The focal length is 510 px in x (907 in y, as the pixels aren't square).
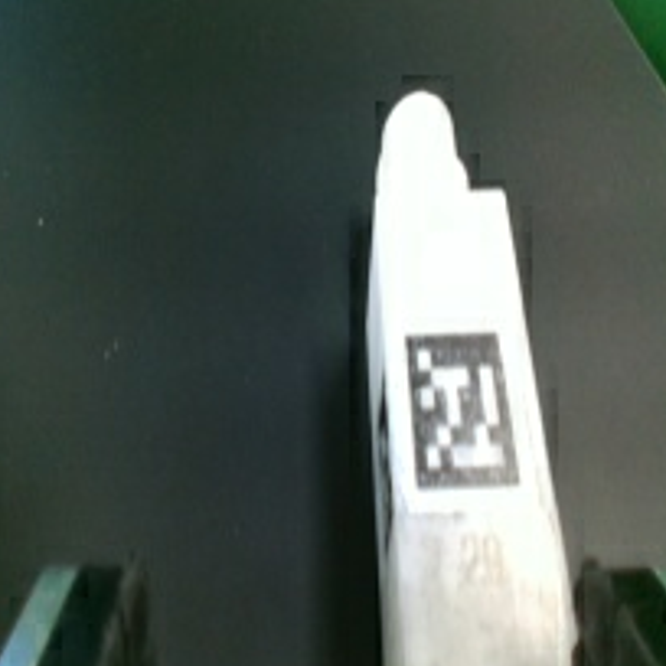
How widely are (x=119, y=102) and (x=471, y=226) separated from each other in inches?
4.67

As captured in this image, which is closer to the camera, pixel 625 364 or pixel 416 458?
pixel 416 458

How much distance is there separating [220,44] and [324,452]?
0.096 m

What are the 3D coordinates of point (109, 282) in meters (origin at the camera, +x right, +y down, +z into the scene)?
(-0.064, -0.008, 0.147)

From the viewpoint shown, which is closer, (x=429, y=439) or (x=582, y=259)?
(x=429, y=439)

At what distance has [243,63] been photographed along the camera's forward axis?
0.579ft

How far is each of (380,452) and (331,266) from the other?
45 mm

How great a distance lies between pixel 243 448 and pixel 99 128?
83mm

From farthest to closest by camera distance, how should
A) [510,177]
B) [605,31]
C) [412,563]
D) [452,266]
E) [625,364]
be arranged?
[605,31] > [510,177] > [625,364] > [452,266] > [412,563]

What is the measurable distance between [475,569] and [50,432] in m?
0.105

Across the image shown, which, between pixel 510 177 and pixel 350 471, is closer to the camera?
pixel 350 471

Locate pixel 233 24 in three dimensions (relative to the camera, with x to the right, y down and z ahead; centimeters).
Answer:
(-3.5, -6.2, 18.3)

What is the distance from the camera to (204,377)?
0.137m

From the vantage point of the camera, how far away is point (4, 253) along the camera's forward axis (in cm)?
14.9

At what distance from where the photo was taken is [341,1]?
0.188 metres

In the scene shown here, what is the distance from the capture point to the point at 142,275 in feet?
0.484

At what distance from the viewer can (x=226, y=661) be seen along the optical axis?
0.114 metres

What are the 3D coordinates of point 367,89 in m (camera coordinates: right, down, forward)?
(0.011, -0.046, 0.173)

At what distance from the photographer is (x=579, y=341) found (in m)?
0.142

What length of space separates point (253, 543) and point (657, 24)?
490 mm

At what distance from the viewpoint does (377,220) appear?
0.120 meters

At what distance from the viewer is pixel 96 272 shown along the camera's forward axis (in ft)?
0.485

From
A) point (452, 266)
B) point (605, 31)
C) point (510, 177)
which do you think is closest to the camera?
point (452, 266)
